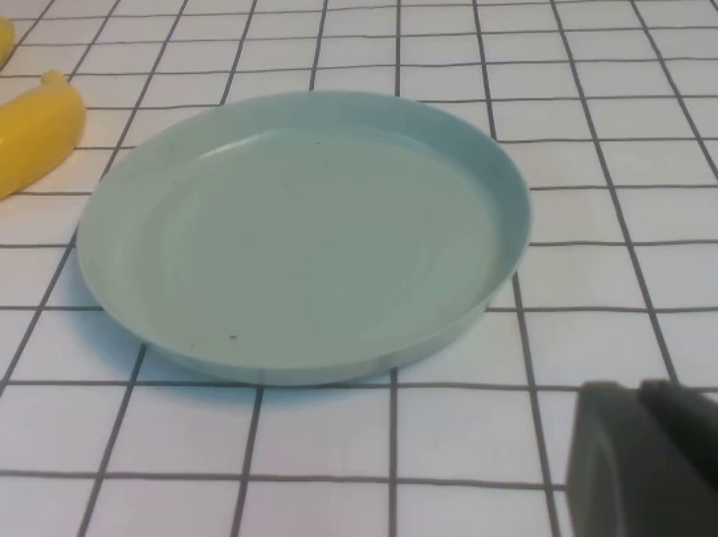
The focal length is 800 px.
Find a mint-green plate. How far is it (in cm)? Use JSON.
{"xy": [301, 232], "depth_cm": 37.4}
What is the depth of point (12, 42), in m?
0.54
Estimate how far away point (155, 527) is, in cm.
26.9
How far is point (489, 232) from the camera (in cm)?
36.2
